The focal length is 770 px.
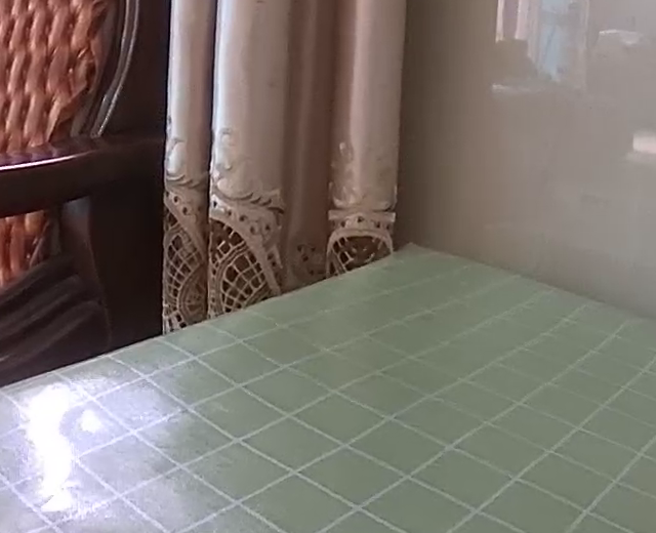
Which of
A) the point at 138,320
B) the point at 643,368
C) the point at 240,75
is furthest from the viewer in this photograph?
the point at 138,320

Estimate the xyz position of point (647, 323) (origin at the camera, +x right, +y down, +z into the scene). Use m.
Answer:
(0.233, 0.037, 0.526)

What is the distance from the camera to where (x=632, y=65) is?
55.4 cm

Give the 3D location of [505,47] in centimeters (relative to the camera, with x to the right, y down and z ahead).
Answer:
(15.0, -19.0, 62.7)

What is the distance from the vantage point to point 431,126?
692mm

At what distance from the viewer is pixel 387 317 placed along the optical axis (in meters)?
0.503

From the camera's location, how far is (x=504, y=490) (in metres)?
0.320

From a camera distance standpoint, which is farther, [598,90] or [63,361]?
[63,361]

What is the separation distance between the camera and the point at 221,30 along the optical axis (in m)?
0.625

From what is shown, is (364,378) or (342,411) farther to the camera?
(364,378)

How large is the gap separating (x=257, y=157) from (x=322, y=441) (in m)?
0.352

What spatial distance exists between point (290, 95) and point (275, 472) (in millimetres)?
413

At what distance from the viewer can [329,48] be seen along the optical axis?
2.185 ft

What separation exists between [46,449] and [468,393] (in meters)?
0.222

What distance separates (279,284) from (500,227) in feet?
0.662

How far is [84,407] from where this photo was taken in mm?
364

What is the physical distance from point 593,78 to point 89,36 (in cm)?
50.6

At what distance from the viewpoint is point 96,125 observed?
762 mm

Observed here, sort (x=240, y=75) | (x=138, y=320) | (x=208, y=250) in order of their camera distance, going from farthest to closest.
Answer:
(x=138, y=320)
(x=208, y=250)
(x=240, y=75)

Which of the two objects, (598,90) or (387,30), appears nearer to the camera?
(598,90)

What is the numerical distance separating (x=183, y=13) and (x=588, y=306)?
0.414 meters

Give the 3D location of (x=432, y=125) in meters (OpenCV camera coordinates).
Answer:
(0.094, -0.130, 0.692)

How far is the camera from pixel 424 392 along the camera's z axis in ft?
1.328
